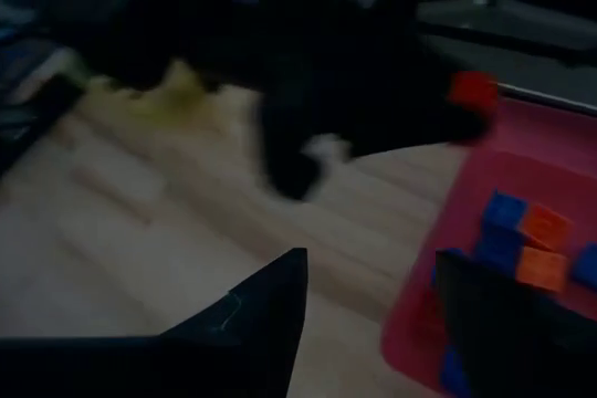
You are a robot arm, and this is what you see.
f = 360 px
Give the distance from the end effector fingertips to the red tray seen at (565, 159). [inches] -> Distance from the fingertips to the red tray: 12.8 in.
The orange brick seen at (543, 266) is on the left or the right of the end effector? -> Relative to my fingers, the orange brick seen at (543, 266) is on my right.
How far forward until the jaws are level with the orange brick seen at (543, 266) (inches)? -> In the gripper's forward direction, the gap from the tips to the orange brick seen at (543, 266) measures 6.4 in.
If I want the jaws centered on the orange brick seen at (543, 266) vertically in the wrist view, how far up or down do I go (inches)? -> To line the gripper up with the orange brick seen at (543, 266) in its own frame, it must move 3.9 in down.
